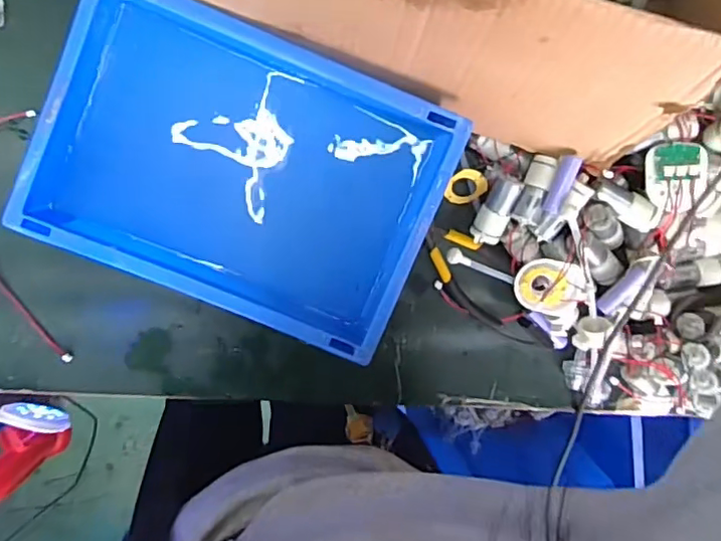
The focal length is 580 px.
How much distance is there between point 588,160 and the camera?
495 mm

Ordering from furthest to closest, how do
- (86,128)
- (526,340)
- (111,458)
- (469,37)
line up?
(111,458)
(526,340)
(86,128)
(469,37)

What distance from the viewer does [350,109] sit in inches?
18.97

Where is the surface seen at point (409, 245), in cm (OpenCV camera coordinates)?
(4.0, -2.1, 47.0)

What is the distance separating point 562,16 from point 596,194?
0.218 meters

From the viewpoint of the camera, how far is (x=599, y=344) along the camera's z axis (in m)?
0.544

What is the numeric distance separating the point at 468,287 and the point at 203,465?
0.475 m

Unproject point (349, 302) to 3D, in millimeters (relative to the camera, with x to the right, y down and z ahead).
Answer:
(-10, 27, 520)

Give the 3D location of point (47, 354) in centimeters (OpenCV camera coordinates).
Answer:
(-29.9, 8.0, 54.1)

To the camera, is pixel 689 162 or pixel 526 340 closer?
pixel 689 162

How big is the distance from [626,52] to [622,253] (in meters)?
0.250

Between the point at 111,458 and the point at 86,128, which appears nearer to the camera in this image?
the point at 86,128

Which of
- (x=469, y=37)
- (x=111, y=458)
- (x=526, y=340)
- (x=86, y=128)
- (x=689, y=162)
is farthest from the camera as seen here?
(x=111, y=458)

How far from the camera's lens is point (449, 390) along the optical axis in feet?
1.955

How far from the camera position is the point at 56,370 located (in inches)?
21.37

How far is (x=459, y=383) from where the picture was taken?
597 millimetres

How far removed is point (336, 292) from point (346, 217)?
0.068m

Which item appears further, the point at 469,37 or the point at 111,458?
the point at 111,458

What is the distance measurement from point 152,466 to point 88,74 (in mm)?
584

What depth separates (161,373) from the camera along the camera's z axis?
1.840 ft

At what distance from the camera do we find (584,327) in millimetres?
556

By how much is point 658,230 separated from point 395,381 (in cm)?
27.9

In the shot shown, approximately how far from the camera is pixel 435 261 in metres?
0.551
